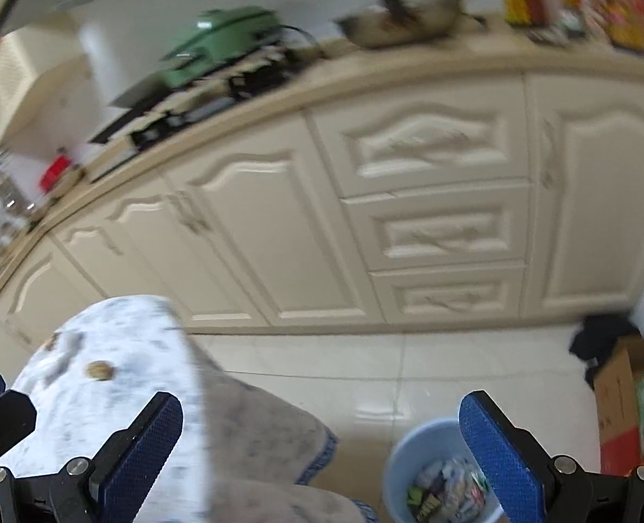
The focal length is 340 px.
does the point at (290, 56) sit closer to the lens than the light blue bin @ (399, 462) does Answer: No
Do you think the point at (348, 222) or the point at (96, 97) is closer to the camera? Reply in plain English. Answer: In the depth comparison of the point at (348, 222) and the point at (96, 97), the closer one is the point at (348, 222).
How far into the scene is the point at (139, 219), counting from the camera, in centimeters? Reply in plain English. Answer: The camera sees the point at (139, 219) at a depth of 88.6 cm.
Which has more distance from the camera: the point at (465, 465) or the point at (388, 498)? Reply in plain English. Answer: Ranking the point at (388, 498) and the point at (465, 465) by depth, the farther comes out as the point at (465, 465).
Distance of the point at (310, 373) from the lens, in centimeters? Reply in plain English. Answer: In this image, the depth of the point at (310, 373) is roughly 105.3 cm.
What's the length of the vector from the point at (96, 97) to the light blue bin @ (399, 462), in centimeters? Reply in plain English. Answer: The straight-line distance between the point at (96, 97) and the light blue bin @ (399, 462) is 180.7 cm.
